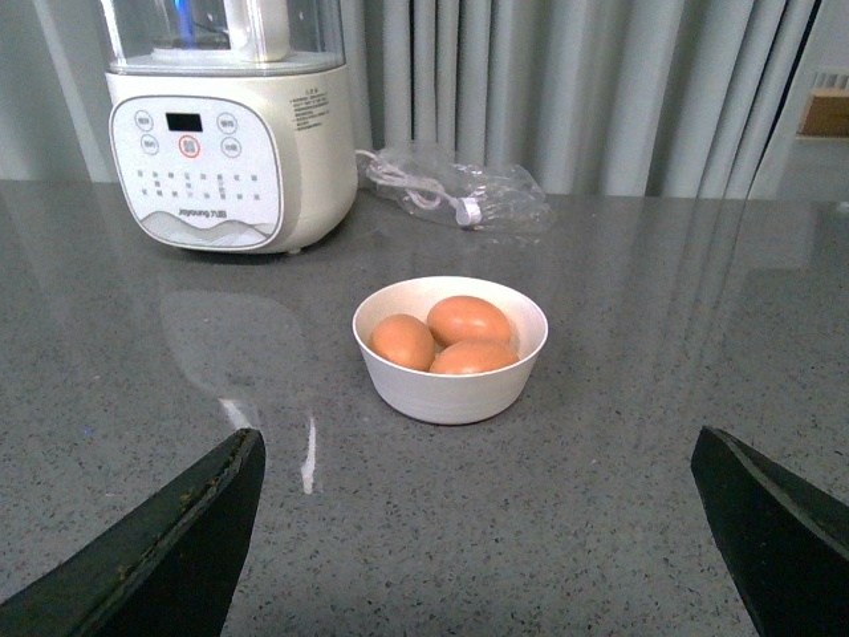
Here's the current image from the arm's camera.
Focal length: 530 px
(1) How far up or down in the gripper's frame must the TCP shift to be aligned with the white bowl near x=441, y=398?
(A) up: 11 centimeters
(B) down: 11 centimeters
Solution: B
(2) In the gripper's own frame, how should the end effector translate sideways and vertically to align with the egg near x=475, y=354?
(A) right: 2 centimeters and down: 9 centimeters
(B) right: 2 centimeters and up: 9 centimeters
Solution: A
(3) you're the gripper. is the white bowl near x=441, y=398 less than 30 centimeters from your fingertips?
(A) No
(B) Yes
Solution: B
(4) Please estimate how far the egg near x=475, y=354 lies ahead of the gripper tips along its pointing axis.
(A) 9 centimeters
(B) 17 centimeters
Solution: B
